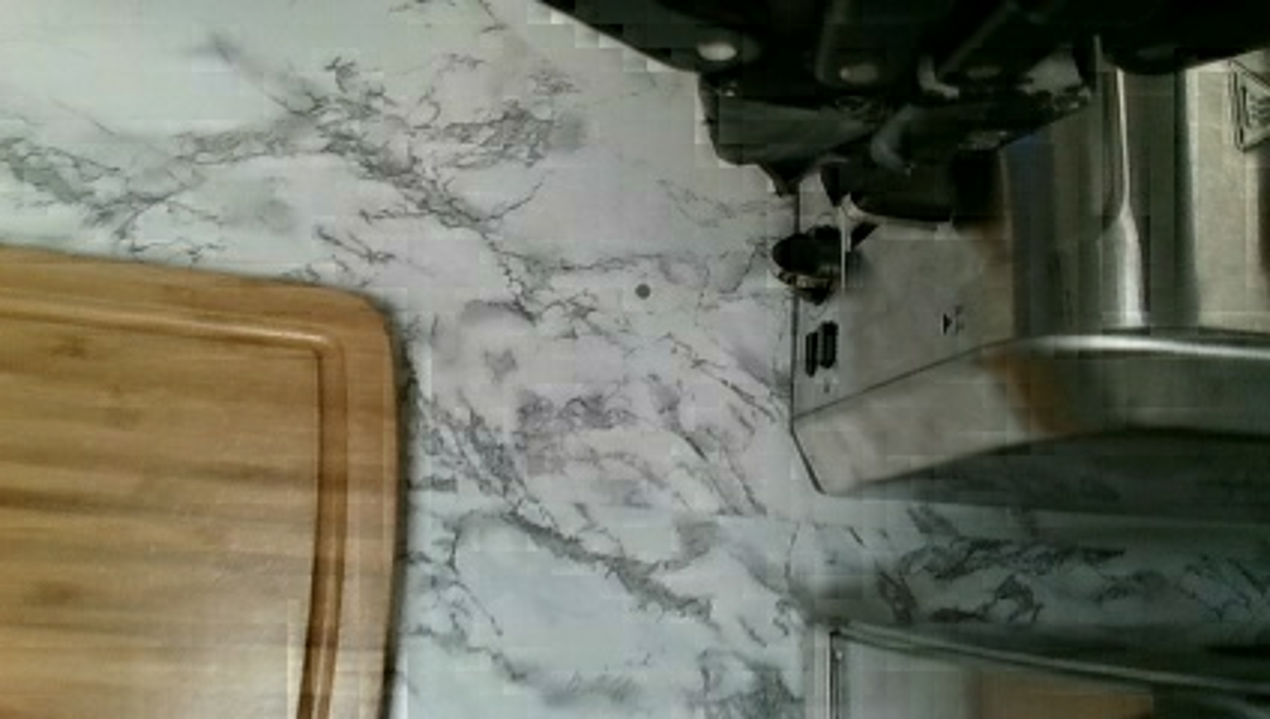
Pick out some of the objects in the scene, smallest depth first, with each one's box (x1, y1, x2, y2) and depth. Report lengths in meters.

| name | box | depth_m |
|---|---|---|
| stainless steel toaster | [791, 51, 1270, 518] | 0.210 |
| wooden cutting board | [0, 249, 398, 719] | 0.316 |

